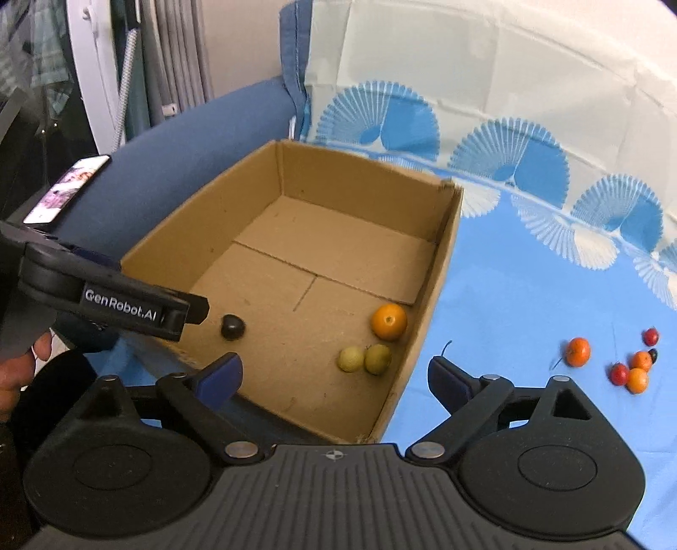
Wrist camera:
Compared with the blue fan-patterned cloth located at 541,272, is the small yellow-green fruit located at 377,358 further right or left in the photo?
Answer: left
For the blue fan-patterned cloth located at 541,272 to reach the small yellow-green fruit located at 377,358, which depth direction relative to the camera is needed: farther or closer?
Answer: closer
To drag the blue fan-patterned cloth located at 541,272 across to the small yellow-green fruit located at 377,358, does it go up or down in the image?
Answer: down
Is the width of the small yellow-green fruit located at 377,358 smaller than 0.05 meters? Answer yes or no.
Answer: yes
